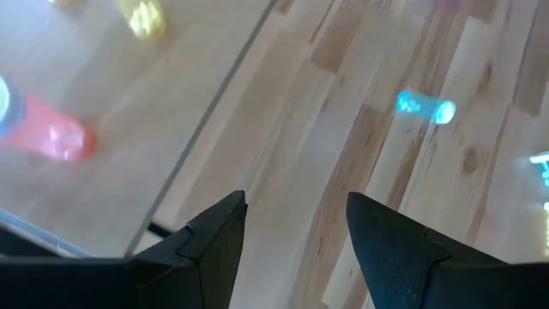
**If a crop mistakenly cut the yellow bottle at pixel <146, 26> out of the photo, which half was removed, left or right?**
left

**If the image is read out row by row starting from the top, is the pink bottle at pixel <40, 131> reached before the yellow bottle at pixel <146, 26>?**
no

**If the yellow bottle at pixel <146, 26> is towed to the left on screen, is it being pulled toward the pink bottle at pixel <40, 131>?**
yes

